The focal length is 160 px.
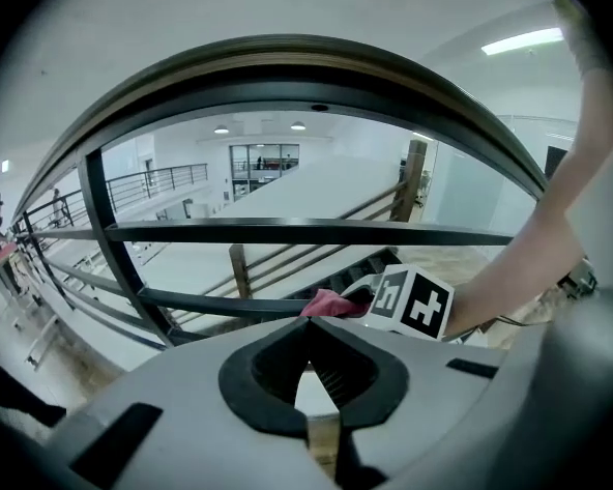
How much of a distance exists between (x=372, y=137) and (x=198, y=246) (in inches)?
149.04

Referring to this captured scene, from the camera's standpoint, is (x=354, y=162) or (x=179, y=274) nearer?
(x=354, y=162)

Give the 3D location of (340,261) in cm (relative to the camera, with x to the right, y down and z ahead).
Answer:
(45.7, 22.7, 210.0)

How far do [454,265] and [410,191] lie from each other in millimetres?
1152

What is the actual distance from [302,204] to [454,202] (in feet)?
10.845

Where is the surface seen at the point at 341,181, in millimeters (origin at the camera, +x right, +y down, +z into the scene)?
(390, -714, 1671)

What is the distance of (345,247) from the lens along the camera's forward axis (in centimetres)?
199.4

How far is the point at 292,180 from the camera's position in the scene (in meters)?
1.664

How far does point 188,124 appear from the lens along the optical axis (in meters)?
4.773

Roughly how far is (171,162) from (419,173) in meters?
7.816

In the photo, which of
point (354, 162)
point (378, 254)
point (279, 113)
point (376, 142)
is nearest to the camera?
point (354, 162)

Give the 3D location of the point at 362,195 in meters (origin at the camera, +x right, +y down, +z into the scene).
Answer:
(0.663, -0.585, 1.734)

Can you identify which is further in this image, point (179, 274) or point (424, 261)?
point (179, 274)

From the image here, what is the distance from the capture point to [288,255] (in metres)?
2.062

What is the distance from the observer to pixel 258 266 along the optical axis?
84.60 inches

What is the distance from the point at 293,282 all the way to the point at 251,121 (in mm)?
6238

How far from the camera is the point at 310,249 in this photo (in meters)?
2.014

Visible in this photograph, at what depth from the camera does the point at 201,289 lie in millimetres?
2356

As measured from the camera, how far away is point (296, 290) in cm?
232.1

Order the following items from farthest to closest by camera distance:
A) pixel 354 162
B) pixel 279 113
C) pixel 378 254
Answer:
pixel 279 113
pixel 378 254
pixel 354 162

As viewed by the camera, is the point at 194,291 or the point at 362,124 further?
the point at 362,124

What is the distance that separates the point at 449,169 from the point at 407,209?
94.99 inches

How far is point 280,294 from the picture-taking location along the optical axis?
7.776ft
